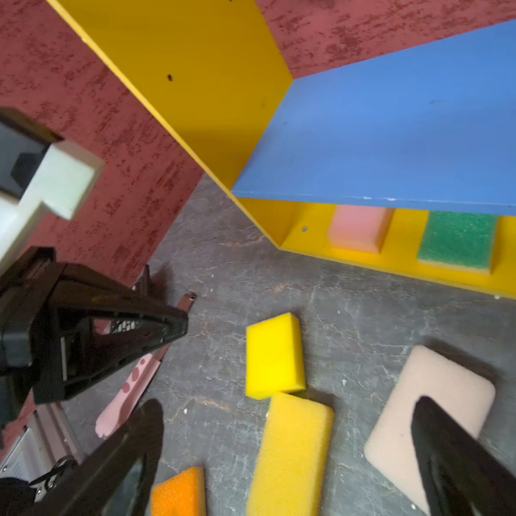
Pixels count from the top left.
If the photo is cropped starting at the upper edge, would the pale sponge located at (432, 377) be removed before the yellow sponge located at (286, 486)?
yes
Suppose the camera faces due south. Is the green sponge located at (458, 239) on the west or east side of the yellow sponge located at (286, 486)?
west
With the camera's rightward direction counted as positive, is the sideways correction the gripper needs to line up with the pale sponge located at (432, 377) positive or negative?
positive
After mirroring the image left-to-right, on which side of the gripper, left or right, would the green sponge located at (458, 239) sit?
left
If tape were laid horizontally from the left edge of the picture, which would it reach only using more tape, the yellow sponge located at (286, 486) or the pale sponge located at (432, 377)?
the pale sponge
